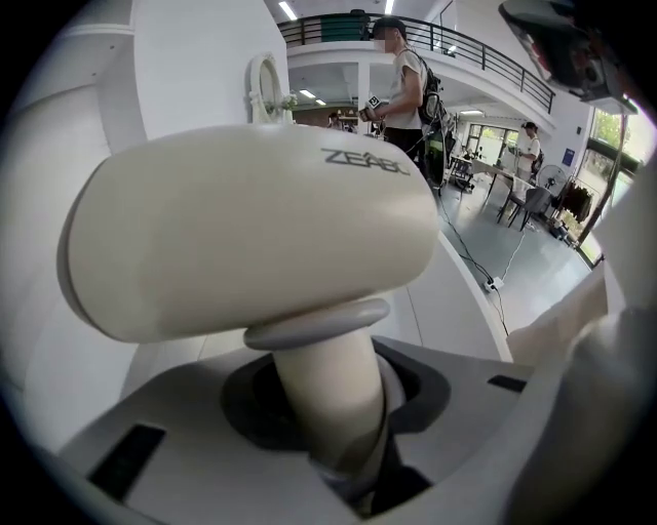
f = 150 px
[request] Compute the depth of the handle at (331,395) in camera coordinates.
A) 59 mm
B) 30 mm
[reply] A)
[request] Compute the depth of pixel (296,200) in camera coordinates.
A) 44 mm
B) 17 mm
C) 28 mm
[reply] A)
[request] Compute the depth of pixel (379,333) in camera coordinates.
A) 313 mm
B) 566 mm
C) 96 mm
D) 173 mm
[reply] D)
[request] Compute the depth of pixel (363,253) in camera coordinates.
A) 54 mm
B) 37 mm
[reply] A)
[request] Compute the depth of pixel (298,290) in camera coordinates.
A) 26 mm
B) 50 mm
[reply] B)
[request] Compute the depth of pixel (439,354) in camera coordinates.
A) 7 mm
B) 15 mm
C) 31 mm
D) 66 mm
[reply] D)
